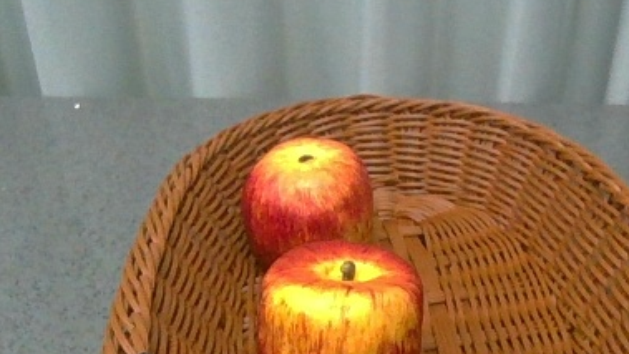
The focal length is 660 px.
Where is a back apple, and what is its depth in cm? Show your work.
Pixel: (307, 193)
Opposite edges: (243, 210), (369, 177)
Size in the image = √((369 − 243)² + (210 − 177)²) = 130 px
True size ≈ 6.9 cm
Distance from the camera = focal length × true size / size in the image = 660 × 6.9 / 130 = 35.0 cm
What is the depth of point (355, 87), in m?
0.666
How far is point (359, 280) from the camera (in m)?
0.262
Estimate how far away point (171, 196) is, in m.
0.336
